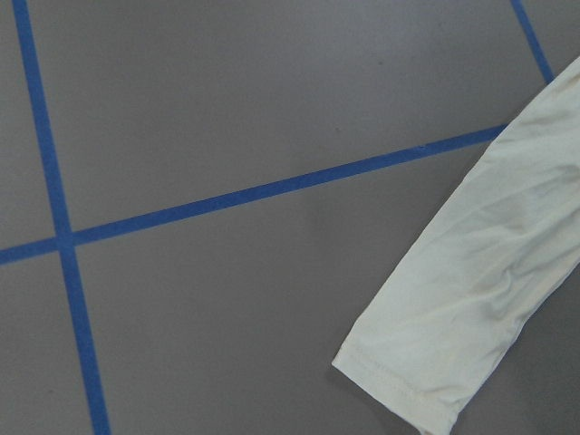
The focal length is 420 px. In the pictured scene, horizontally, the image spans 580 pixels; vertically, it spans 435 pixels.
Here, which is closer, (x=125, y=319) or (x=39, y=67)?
(x=125, y=319)

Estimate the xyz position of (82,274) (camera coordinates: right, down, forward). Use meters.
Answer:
(-0.137, 0.036, 0.278)

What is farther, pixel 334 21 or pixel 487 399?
pixel 334 21

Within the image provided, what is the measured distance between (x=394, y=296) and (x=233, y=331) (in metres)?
0.116

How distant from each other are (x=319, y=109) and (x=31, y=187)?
0.694 ft

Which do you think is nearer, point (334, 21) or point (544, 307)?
point (544, 307)

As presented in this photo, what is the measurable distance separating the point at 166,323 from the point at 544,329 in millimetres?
273

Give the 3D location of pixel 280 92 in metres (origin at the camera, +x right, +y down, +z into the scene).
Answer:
(-0.008, -0.097, 0.323)

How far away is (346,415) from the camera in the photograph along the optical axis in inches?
11.11

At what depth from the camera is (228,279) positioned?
11.42 inches

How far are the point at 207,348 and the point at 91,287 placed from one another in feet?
0.284

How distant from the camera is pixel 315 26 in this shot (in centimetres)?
33.9

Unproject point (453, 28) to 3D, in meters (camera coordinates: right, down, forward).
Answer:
(0.138, -0.162, 0.356)

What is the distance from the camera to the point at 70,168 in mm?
291

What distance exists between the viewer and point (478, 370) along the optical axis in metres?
0.295

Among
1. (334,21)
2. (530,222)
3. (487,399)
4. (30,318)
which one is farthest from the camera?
(334,21)

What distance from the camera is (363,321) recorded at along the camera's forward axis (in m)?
0.294

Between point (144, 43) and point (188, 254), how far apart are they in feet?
0.539

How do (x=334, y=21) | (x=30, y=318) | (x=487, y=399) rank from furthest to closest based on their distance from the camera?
(x=334, y=21), (x=487, y=399), (x=30, y=318)

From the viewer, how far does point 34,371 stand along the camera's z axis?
263mm

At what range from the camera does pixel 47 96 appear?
11.79 inches

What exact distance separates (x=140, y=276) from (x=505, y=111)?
311 millimetres

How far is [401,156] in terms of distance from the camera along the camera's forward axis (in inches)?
12.82
